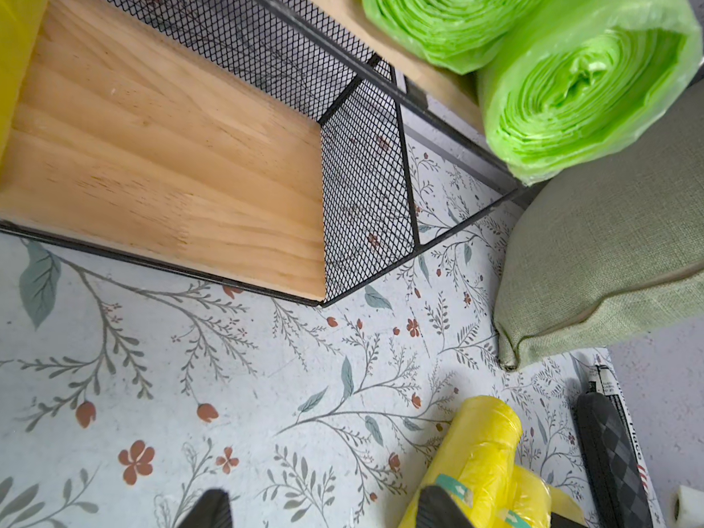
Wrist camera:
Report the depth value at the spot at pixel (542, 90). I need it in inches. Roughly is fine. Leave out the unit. 5
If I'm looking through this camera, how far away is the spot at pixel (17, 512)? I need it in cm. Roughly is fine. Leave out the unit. 14
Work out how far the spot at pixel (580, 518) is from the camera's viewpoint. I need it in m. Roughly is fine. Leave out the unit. 0.32
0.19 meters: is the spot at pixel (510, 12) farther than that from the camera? no
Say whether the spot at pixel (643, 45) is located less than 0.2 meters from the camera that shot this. yes
